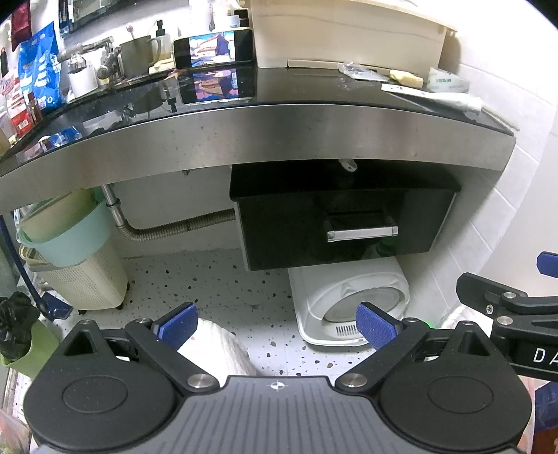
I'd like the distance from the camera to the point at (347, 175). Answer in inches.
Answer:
Its depth is about 18.0in.
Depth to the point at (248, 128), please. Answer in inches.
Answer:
That's 10.3in.
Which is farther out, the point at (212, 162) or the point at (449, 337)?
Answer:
The point at (212, 162), it's more distant.
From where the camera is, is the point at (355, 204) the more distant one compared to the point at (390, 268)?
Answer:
no
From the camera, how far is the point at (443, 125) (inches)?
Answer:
About 10.5in.
